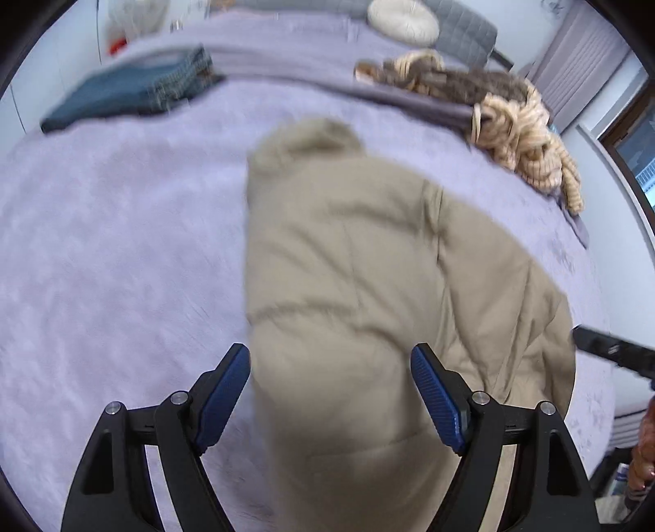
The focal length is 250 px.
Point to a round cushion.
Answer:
[403, 18]

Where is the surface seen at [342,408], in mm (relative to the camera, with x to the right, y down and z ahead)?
(7, 64, 116)

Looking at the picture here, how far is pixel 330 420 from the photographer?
0.373 ft

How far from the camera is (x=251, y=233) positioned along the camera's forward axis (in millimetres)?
182

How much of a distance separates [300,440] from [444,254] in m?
0.144

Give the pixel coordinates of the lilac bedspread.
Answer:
(102, 245)

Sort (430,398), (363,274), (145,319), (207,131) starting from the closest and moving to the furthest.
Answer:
(430,398) < (363,274) < (145,319) < (207,131)

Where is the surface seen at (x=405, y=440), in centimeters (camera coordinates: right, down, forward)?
(3.9, 8.3, 10.8)

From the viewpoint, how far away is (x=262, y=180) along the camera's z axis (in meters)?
0.194

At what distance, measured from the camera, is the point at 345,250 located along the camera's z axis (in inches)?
5.78

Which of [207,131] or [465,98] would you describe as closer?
[207,131]

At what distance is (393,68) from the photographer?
1.441ft

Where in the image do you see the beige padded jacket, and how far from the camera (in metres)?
(368,266), 0.143 metres

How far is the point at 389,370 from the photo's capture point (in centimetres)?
12.4

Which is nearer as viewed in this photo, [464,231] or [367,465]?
[367,465]

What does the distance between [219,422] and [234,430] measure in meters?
0.134

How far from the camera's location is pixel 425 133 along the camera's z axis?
1.447ft

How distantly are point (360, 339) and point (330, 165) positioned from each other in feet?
0.399

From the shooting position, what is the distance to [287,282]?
0.478 feet

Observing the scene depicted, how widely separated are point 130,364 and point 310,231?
199mm
